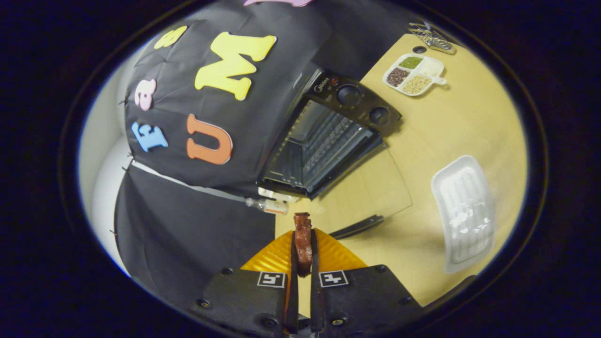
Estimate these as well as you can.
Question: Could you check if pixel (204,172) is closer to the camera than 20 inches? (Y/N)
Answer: N.

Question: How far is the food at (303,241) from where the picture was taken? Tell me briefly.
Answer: The distance from the camera to the food at (303,241) is 4.1 inches.

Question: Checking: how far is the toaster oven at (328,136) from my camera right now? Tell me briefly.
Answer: Relative to the camera, the toaster oven at (328,136) sits at a depth of 16.1 inches.

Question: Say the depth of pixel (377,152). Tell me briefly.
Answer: Looking through the camera, pixel (377,152) is about 12.0 inches away.

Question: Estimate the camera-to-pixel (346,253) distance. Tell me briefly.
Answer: From the viewpoint of this photo, pixel (346,253) is 3.6 inches away.

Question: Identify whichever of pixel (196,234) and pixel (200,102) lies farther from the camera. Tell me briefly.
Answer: Depth comparison of pixel (196,234) and pixel (200,102): the farther is pixel (196,234).

